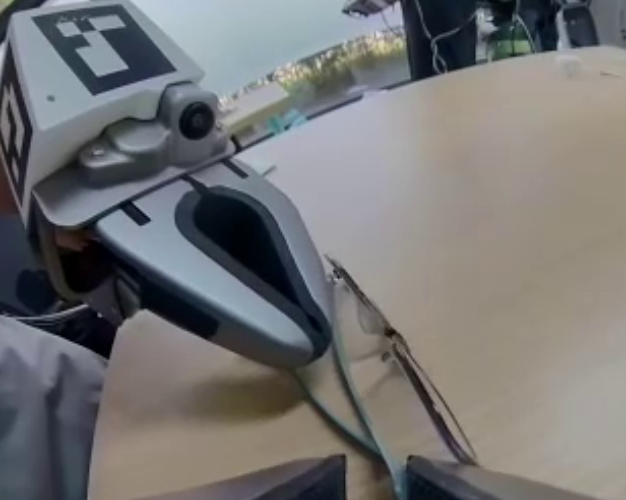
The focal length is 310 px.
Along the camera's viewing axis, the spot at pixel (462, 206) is 224 millimeters out.
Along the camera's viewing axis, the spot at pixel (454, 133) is 310 millimeters out.
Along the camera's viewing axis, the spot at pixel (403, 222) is 237 millimeters out.
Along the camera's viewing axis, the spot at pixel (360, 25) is 1695 millimeters out.
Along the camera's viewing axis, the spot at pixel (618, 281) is 125 millimeters out.
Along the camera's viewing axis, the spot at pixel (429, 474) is 84 millimeters out.
